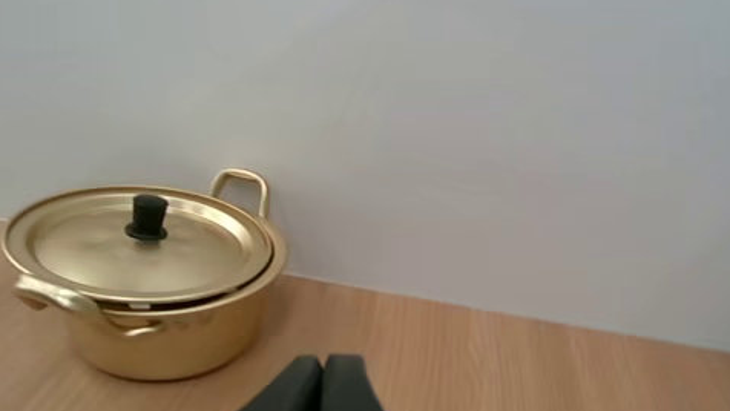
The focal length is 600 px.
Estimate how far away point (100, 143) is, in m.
0.505
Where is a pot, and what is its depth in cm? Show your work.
Location: (157, 275)
Endpoints: (21, 299), (284, 262)
Apparent size = sqrt((284 - 21)**2 + (299 - 262)**2) = 266 px
True size ~ 15.6 cm
Depth = focal length * true size / apparent size = 600 * 15.6 / 266 = 35.2 cm
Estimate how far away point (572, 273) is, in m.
0.493
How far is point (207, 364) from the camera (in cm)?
39.2
